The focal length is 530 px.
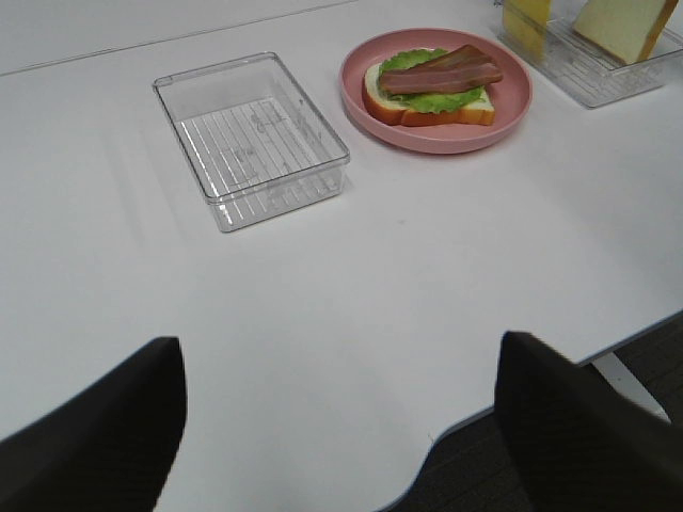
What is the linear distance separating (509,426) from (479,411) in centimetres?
27.6

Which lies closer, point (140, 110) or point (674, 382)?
point (140, 110)

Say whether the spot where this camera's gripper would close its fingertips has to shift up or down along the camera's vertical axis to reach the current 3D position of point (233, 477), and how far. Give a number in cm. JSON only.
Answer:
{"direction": "down", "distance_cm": 12.4}

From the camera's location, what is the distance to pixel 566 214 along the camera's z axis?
19.36 inches

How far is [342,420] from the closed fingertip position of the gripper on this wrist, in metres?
0.260

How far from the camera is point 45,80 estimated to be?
24.11 inches

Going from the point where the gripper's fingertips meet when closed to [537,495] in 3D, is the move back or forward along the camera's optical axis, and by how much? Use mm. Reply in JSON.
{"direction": "back", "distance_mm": 19}

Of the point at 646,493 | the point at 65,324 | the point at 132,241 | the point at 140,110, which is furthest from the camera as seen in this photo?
the point at 140,110

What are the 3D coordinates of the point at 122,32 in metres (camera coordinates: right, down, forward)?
(-0.279, -0.257, 0.683)

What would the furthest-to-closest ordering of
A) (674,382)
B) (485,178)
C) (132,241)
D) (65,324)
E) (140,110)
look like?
(674,382)
(140,110)
(485,178)
(132,241)
(65,324)

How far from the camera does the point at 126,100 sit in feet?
1.937

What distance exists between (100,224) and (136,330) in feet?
0.397

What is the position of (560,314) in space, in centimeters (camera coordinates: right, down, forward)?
(17.6, 6.5, 42.1)

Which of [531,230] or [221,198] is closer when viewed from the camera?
[221,198]

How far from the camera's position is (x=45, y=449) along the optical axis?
0.242ft

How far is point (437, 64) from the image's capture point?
575 mm

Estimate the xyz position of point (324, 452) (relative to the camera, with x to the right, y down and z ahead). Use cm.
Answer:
(-1.0, 14.5, 34.8)

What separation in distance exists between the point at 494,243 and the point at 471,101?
0.174 metres

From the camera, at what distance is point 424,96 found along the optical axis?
560mm

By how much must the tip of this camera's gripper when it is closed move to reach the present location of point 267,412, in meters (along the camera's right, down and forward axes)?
(-0.050, 0.092, 0.244)

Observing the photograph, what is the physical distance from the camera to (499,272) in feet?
1.466

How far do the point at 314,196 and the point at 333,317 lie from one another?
12.7 cm

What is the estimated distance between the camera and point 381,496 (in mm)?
331

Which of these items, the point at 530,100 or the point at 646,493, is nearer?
the point at 646,493

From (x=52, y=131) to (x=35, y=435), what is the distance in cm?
55.6

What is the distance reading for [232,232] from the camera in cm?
47.1

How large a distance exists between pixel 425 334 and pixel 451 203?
14.7cm
